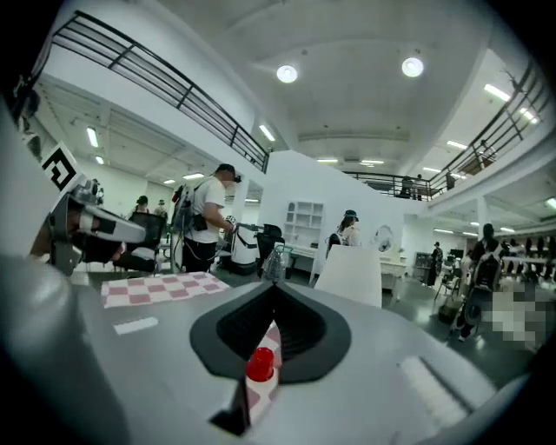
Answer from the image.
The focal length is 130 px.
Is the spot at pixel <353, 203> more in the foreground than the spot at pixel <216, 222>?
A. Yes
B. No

B. No

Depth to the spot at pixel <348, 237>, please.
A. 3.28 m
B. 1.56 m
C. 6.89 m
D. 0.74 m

B. 1.56 m

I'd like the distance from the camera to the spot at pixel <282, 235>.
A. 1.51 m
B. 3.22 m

B. 3.22 m

